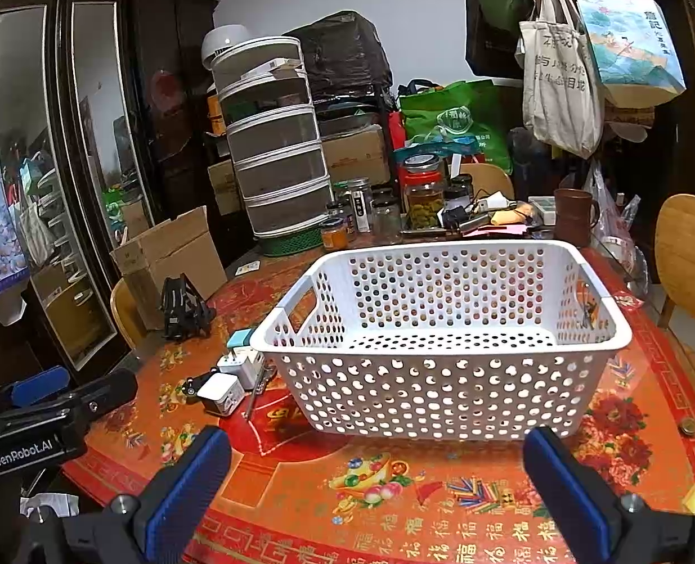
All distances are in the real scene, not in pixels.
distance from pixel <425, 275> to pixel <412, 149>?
100.1 centimeters

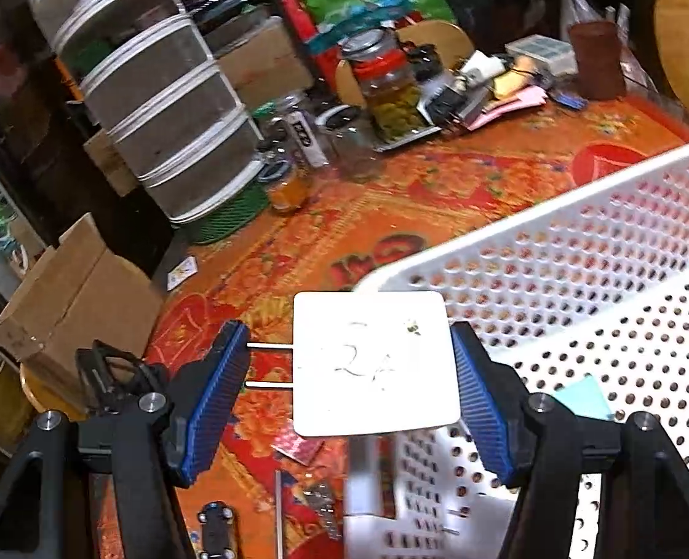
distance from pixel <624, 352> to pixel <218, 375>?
27.5 centimeters

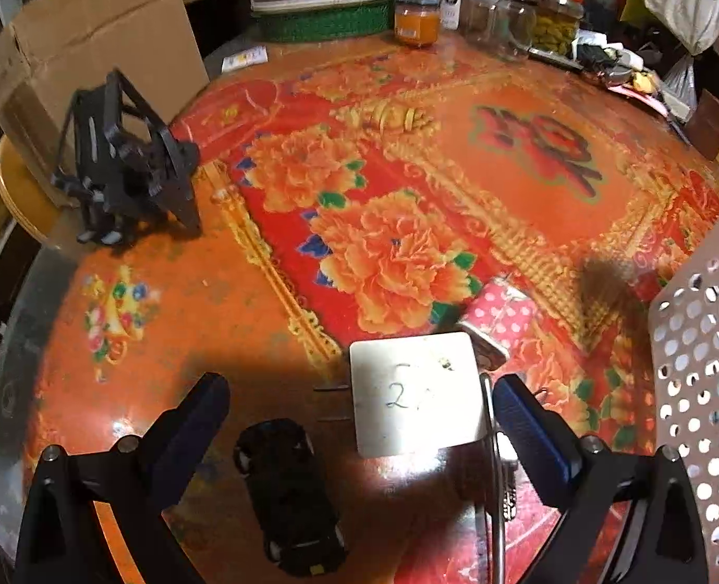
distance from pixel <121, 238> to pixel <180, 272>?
6.4 centimeters

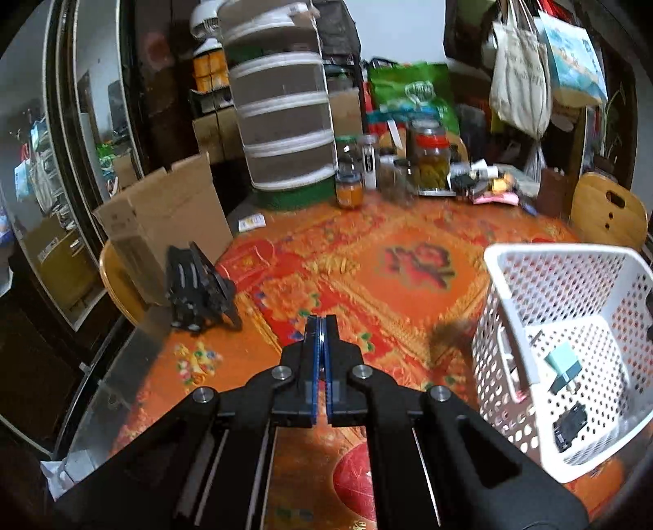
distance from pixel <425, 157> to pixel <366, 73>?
78.2 centimeters

